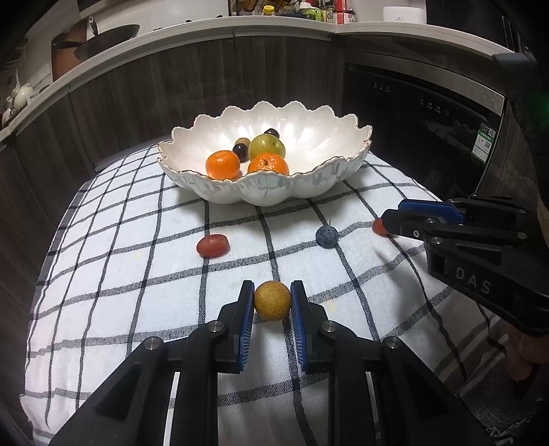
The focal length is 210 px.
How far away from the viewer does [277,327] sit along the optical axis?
0.137 metres

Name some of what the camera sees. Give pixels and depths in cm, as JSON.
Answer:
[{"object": "small round yellow-brown fruit", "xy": [272, 300], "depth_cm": 10.5}]

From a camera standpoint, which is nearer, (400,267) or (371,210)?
(400,267)

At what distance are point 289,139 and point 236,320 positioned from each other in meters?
0.333

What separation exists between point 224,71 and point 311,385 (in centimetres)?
76.8

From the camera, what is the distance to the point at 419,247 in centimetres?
17.4

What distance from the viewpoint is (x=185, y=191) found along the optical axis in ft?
0.867

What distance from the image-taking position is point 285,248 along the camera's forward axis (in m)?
0.188

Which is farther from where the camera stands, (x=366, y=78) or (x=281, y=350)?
(x=366, y=78)

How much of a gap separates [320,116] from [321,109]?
1.4 cm

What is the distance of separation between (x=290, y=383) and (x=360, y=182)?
24.2 cm

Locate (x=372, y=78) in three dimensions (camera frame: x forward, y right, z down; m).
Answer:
(0.487, 0.324, -0.501)

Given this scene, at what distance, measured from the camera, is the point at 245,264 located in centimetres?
17.8

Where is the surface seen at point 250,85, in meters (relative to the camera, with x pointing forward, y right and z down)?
(0.585, -0.073, -0.501)

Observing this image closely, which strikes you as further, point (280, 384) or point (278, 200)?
point (278, 200)

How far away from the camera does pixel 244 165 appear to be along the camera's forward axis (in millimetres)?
289

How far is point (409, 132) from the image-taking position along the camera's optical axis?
46.1 cm

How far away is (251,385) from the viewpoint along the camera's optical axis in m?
0.107
